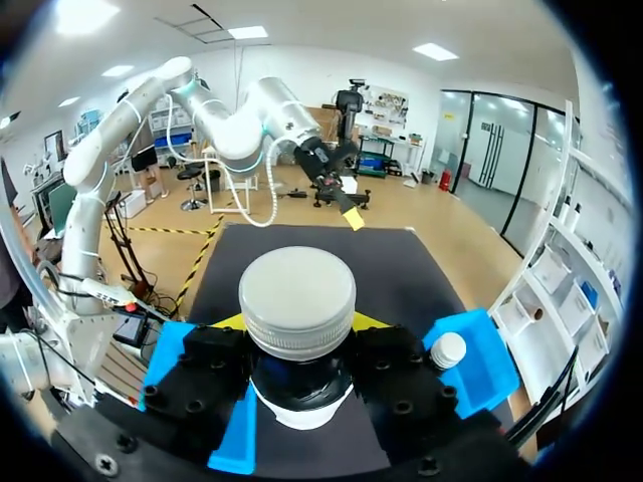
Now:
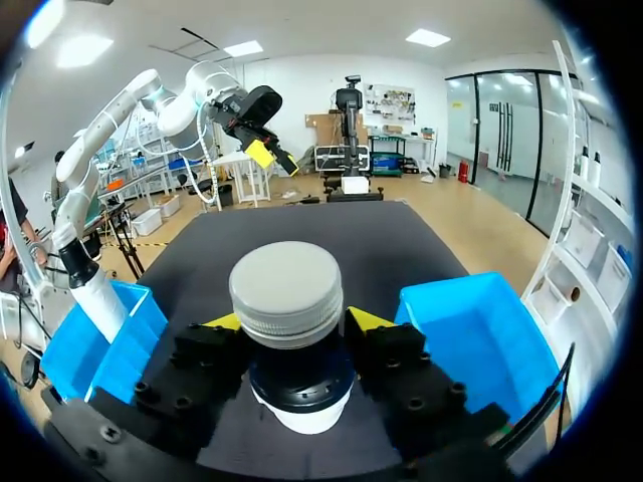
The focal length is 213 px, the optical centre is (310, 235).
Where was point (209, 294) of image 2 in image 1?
hidden
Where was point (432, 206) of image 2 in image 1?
[413, 212]
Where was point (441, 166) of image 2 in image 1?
[424, 172]
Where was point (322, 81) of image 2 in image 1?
[320, 75]
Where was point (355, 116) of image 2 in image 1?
[353, 119]
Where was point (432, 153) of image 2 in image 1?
[418, 159]
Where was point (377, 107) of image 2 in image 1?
[370, 108]
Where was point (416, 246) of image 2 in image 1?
[427, 278]
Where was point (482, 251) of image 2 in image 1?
[457, 261]
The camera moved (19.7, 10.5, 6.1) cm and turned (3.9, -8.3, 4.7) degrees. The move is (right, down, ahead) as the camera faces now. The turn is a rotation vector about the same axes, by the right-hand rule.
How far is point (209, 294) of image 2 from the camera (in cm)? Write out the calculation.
Match in image 1: hidden, so can't triangulate
Estimated depth ≈ 32.7 cm
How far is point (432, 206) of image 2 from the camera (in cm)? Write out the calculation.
Match in image 1: (413, 212)
Lens distortion: too large to triangulate
Estimated depth ≈ 240.4 cm
